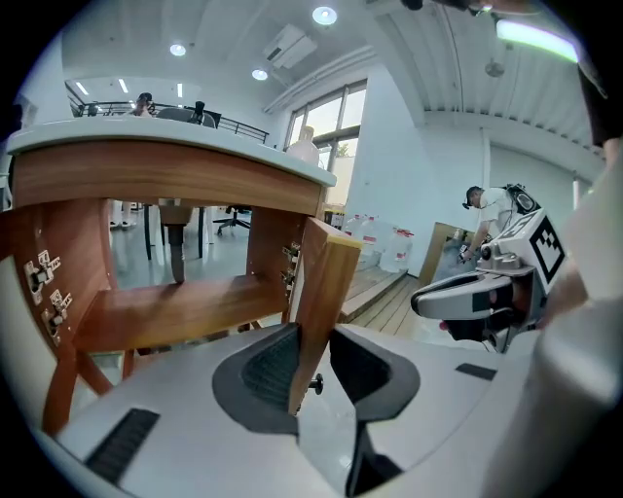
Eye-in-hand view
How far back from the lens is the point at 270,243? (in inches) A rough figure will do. ~19 in
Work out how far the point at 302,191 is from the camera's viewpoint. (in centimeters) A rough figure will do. ~29 cm
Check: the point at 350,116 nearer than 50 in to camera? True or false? False
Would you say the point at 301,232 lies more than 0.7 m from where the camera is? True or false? False
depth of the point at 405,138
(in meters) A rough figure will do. ~2.02 m
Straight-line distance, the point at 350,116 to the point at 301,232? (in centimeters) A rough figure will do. ~456 cm
